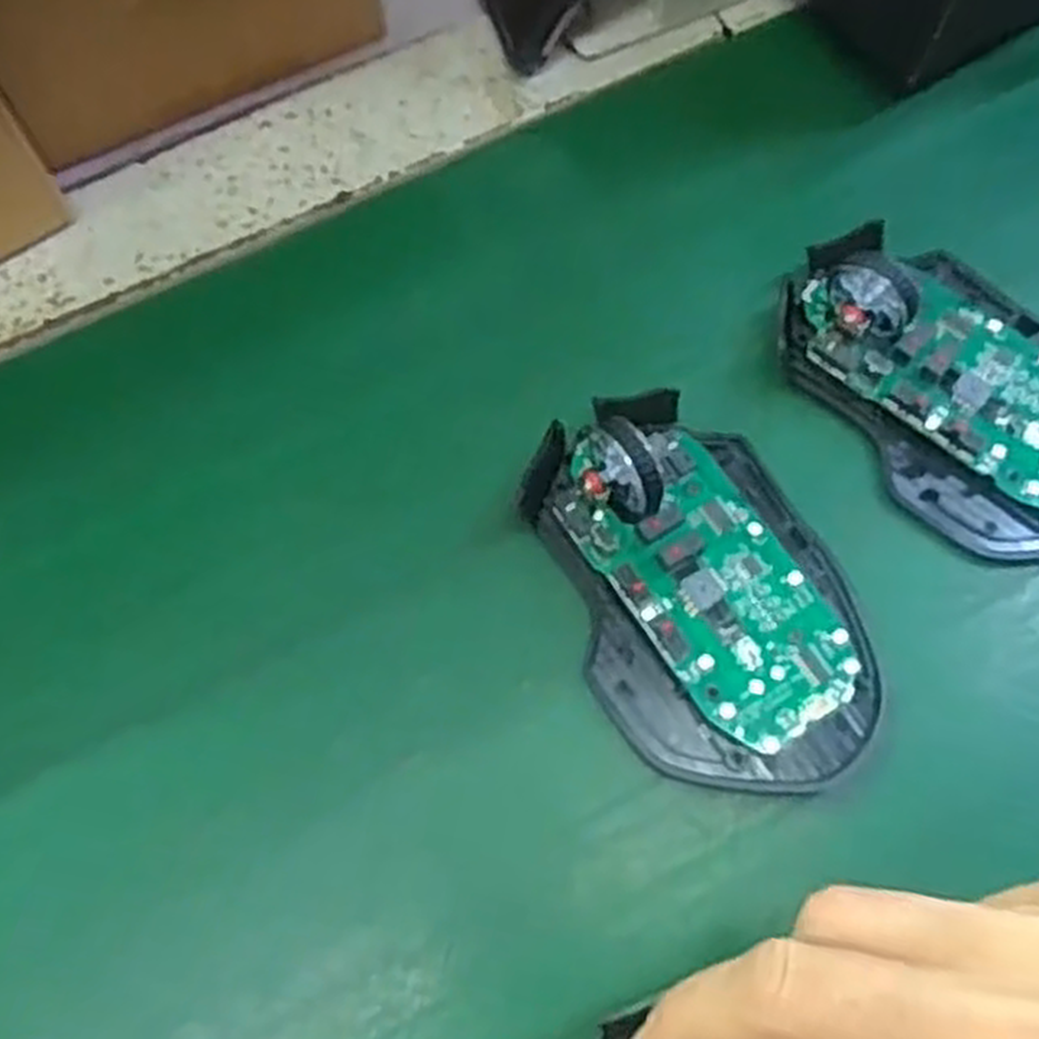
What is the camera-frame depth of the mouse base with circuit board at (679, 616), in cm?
28.3
